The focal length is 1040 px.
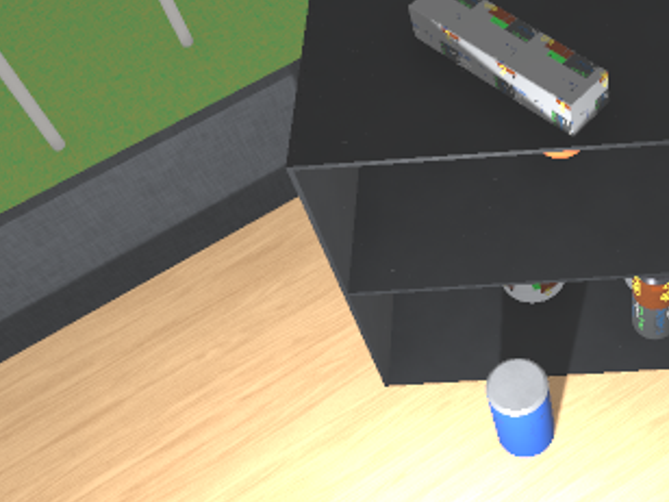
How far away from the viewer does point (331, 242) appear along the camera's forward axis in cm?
101.7

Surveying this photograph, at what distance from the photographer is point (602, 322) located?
1215mm

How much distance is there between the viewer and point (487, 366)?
1.223 metres

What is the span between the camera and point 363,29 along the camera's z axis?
0.973m

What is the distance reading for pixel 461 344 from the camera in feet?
4.091
